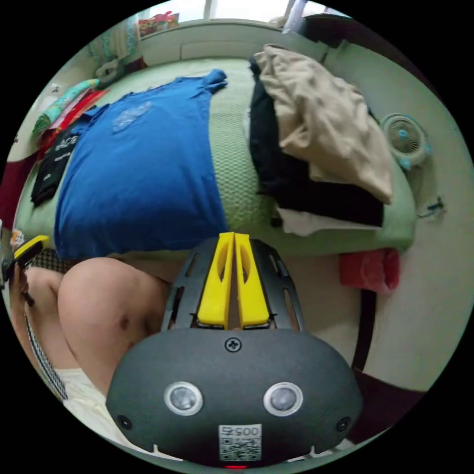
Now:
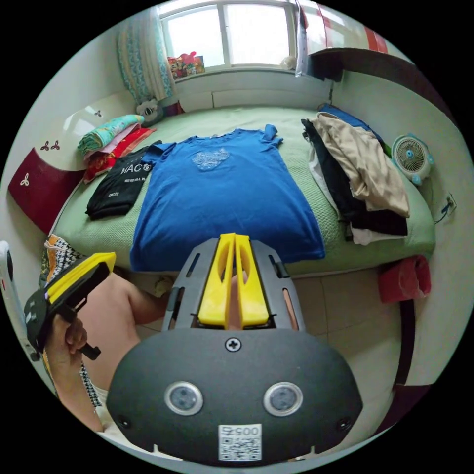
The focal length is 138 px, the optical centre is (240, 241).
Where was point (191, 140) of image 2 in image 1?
[125, 98]
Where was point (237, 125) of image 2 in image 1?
[185, 74]
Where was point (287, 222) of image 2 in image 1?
[172, 195]
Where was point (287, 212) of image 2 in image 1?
[176, 178]
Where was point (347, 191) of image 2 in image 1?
[279, 143]
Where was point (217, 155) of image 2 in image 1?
[140, 110]
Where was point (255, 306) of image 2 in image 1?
moved
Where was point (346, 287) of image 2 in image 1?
[302, 265]
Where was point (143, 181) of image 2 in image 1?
[68, 156]
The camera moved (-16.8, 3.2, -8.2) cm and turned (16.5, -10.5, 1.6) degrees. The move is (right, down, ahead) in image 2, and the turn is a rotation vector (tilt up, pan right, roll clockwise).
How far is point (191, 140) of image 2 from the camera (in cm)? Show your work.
In image 1: (125, 98)
Lens distortion: too large to triangulate
Depth by eye ≈ 55.3 cm
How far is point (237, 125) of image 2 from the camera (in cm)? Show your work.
In image 1: (185, 74)
Lens distortion: too large to triangulate
Depth by eye ≈ 64.5 cm
